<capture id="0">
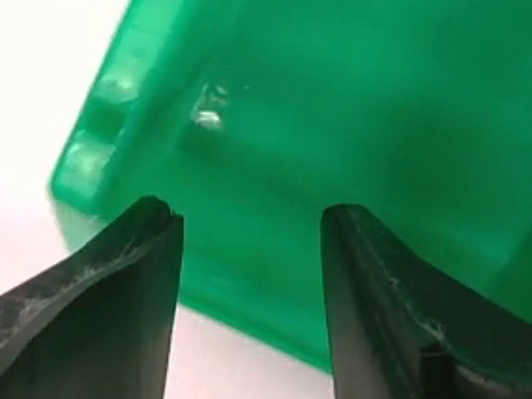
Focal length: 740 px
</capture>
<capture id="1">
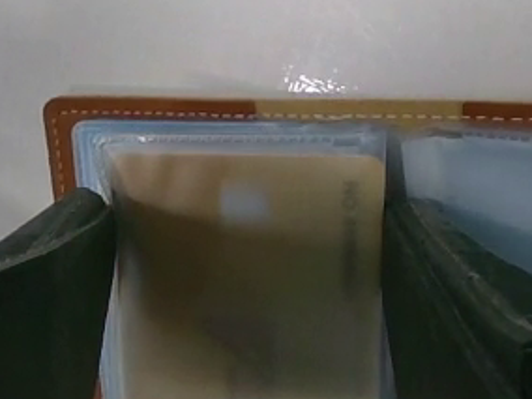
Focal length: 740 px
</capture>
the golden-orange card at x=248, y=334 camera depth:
15.5 centimetres.
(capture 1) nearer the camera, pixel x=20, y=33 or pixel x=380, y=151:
Pixel x=380, y=151.
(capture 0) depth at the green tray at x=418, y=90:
19.7 centimetres.
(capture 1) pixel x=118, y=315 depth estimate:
15.8 centimetres.
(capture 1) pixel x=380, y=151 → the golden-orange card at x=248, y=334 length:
4.7 centimetres.
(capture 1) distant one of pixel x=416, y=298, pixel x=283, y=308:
Pixel x=283, y=308.
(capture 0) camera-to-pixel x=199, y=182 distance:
21.1 centimetres.
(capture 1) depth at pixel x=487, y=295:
9.4 centimetres.
